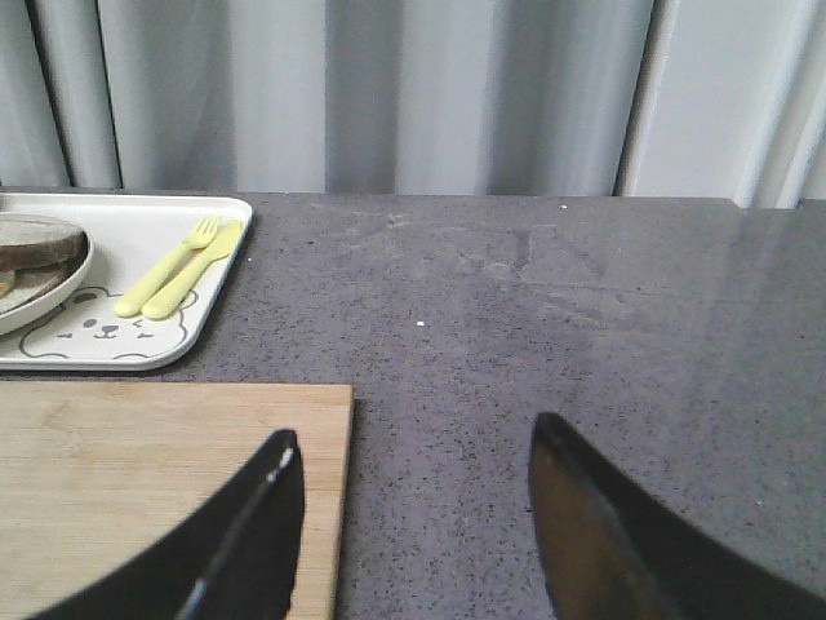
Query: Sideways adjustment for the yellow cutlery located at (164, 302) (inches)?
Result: left by 7.6 in
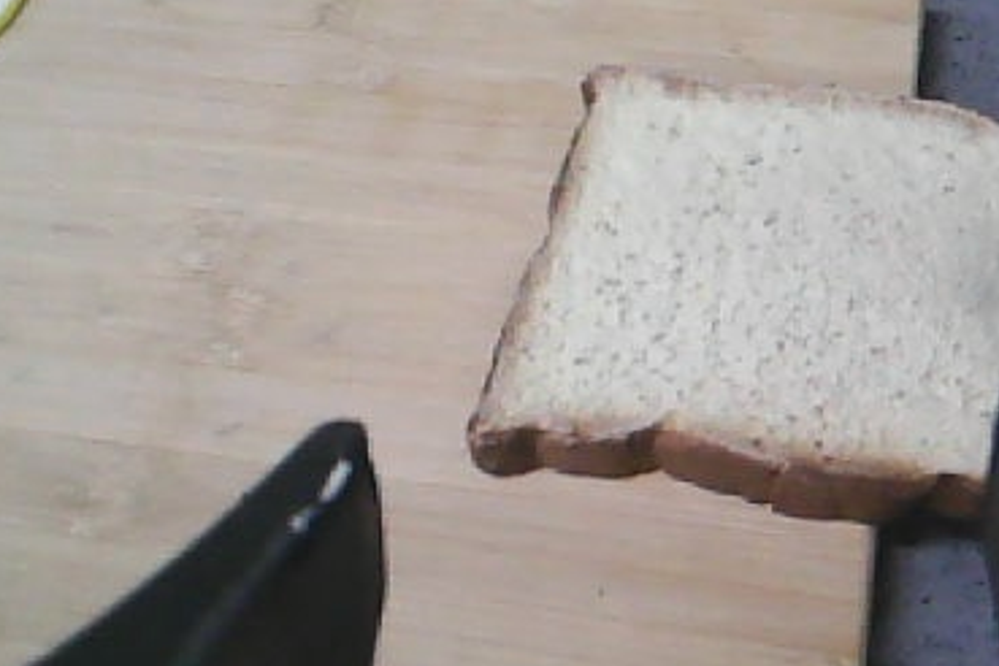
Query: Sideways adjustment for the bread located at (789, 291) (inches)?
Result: right by 0.9 in
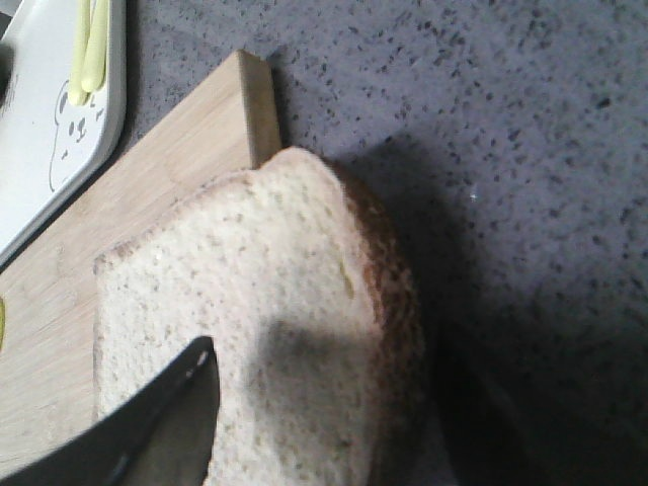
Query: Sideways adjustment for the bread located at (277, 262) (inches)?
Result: left by 0.6 in
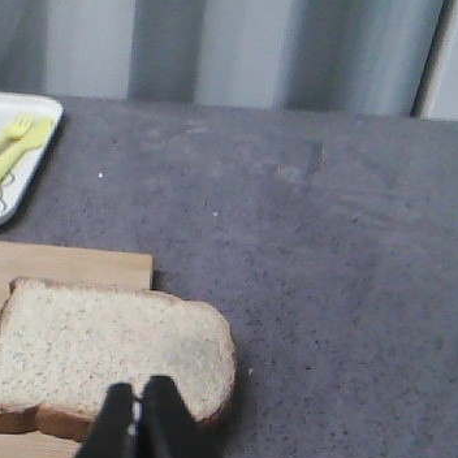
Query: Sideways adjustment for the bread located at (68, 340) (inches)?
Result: left by 1.6 in
